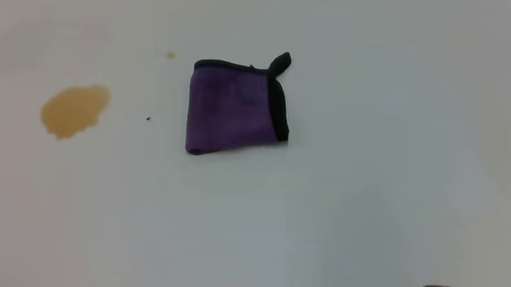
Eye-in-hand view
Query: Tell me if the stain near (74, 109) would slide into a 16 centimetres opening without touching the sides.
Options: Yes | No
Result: Yes
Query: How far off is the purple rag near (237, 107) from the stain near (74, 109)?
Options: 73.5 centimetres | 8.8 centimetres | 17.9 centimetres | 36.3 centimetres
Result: 17.9 centimetres
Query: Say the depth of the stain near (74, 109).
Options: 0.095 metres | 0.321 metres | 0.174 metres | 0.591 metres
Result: 0.591 metres
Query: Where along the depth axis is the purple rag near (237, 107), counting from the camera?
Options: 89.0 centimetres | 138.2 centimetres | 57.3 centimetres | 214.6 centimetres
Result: 57.3 centimetres
